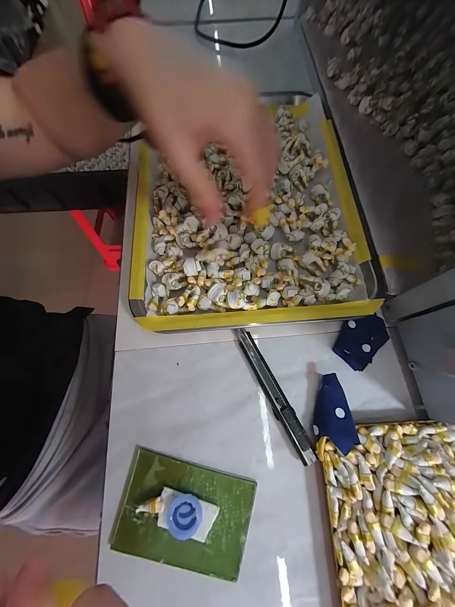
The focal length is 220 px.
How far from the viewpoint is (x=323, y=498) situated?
18.2 cm

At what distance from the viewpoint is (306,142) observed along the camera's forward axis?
305mm

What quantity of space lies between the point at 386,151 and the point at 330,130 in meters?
0.078

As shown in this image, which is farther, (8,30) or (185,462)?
(8,30)

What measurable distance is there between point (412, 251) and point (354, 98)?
0.254 metres

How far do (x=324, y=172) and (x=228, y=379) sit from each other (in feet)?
0.951

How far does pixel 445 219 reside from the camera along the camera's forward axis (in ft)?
0.786

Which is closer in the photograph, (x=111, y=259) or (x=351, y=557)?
(x=351, y=557)

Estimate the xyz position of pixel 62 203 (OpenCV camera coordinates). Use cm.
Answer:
(-44.2, -26.8, 58.5)

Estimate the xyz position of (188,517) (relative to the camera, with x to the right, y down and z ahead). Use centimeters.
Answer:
(-3.1, 17.0, 17.4)

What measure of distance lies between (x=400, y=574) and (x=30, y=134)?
48.1 cm

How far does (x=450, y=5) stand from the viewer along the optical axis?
373mm

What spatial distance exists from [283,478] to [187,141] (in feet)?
0.904

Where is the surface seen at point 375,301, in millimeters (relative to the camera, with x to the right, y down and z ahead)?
(148, -2, 220)

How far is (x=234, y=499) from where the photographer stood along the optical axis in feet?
0.590

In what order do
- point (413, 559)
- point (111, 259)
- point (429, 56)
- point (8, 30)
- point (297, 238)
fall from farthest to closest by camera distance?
point (8, 30)
point (111, 259)
point (429, 56)
point (297, 238)
point (413, 559)

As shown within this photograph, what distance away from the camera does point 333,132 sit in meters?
0.298

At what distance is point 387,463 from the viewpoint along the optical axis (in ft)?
0.577

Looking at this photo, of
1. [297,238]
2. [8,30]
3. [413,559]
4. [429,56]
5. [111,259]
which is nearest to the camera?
[413,559]

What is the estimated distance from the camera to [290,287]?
0.230m

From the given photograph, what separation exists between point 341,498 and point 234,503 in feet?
0.277

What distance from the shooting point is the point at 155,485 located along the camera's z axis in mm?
184

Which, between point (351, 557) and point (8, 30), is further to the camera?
point (8, 30)
